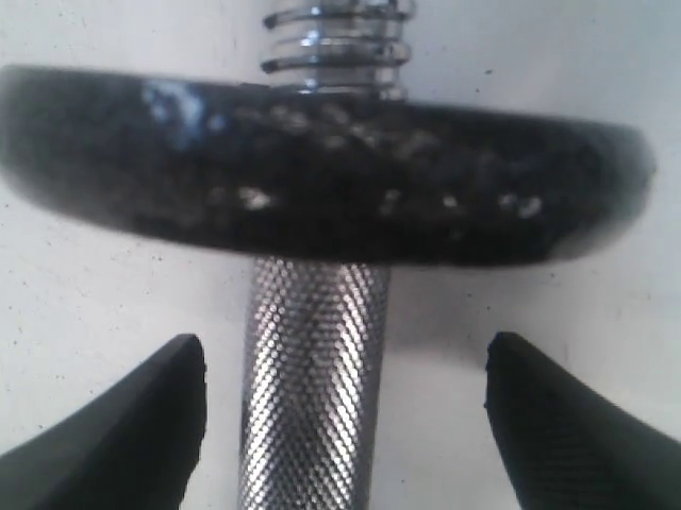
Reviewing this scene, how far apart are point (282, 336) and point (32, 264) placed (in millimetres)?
118

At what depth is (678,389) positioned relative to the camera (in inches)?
4.68

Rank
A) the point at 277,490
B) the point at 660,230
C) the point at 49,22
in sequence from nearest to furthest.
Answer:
the point at 277,490 → the point at 660,230 → the point at 49,22

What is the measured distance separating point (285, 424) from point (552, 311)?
0.232 ft

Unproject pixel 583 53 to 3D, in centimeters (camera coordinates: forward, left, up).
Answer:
(11.1, -5.2, 3.7)

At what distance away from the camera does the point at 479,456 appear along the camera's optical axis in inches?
5.29

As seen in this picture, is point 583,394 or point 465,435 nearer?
point 583,394

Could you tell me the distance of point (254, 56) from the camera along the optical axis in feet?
0.432

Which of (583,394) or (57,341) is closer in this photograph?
(583,394)

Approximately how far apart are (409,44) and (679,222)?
7.0cm

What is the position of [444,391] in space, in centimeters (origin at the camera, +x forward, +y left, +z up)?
(13.4, -2.7, -4.1)

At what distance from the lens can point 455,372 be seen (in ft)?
0.433

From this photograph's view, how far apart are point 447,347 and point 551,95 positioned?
6.4 cm

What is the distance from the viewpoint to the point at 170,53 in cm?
13.8

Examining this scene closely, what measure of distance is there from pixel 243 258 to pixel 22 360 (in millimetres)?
89

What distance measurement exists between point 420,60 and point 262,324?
0.072m

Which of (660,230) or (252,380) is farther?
(660,230)

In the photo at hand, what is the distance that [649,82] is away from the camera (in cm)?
10.9

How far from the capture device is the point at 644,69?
0.357ft

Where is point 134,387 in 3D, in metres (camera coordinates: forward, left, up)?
(0.091, 0.035, -0.027)

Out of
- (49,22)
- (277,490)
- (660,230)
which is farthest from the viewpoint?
(49,22)

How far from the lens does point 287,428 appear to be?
8.5 centimetres

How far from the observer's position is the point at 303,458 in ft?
0.278
